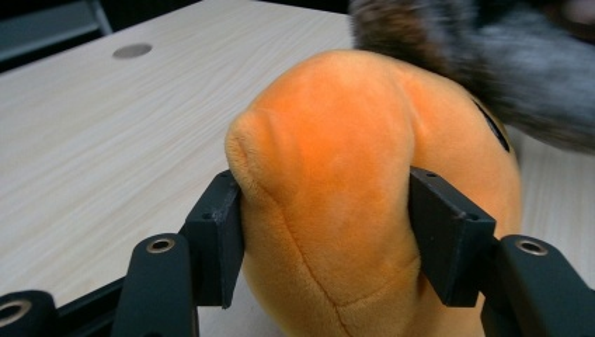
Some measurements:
Tell me how far it is between pixel 437,40 and pixel 507,24. Measure in m. Answer in JSON.
Answer:
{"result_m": 0.031}
closer to camera: pixel 348,115 or pixel 507,24? Answer in JSON.
Answer:
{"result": "pixel 348,115"}
Tell me how far into the scene pixel 555,129 sits, measured from the camera. Measure in m. Answer in JSON.
Answer:
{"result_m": 0.130}
Along the viewing direction, how far away is pixel 84,83 in m? Answer in JSON.
Answer:
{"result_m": 0.342}
Okay, pixel 437,40 versus pixel 281,179: which one's closer to the camera? Answer in JSON.
Answer:
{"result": "pixel 281,179"}
how far away is pixel 18,118 from the camera in this shot
Measure in m. Answer in JSON.
Answer:
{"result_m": 0.295}
Pixel 555,129 and pixel 281,179: distance in m? Answer in JSON.
Answer:
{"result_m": 0.127}
